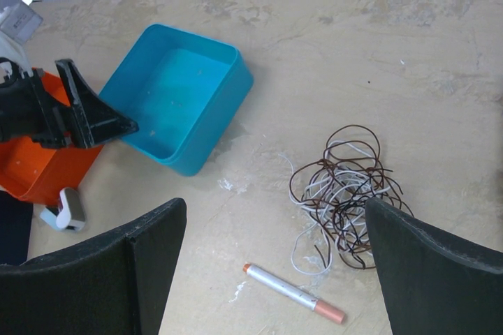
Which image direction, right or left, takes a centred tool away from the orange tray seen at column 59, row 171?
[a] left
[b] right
b
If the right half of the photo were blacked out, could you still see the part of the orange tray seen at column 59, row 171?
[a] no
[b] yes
b
